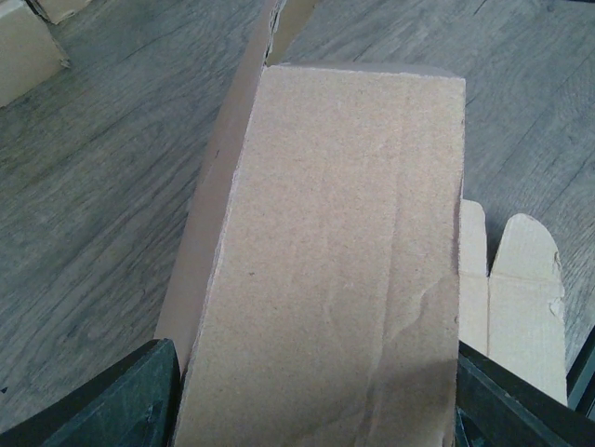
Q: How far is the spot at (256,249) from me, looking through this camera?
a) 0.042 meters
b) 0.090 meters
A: b) 0.090 meters
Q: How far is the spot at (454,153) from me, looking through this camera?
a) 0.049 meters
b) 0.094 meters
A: b) 0.094 meters
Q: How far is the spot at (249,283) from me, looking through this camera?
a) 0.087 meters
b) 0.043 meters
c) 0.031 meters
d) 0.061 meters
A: a) 0.087 meters
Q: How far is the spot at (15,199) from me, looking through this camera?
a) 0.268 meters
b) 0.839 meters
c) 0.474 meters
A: a) 0.268 meters
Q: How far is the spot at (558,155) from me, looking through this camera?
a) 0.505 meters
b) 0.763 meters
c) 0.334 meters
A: c) 0.334 meters
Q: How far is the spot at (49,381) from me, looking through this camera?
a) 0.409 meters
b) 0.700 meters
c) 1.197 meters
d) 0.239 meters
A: d) 0.239 meters
